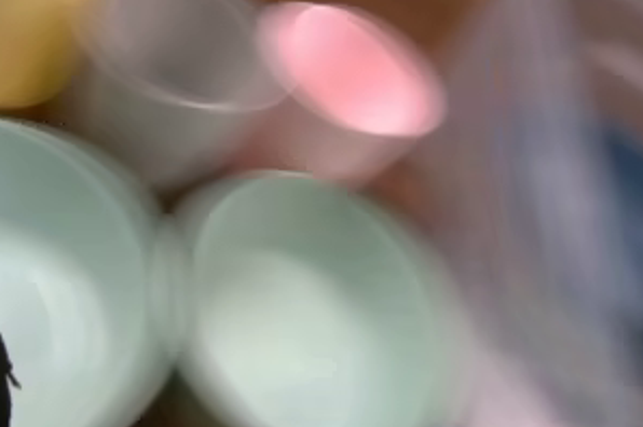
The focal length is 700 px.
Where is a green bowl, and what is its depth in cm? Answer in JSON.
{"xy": [316, 320], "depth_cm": 30.9}
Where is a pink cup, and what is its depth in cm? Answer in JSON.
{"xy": [363, 106], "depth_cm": 31.1}
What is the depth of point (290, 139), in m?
0.300
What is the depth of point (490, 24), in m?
0.392
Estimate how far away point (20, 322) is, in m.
0.241
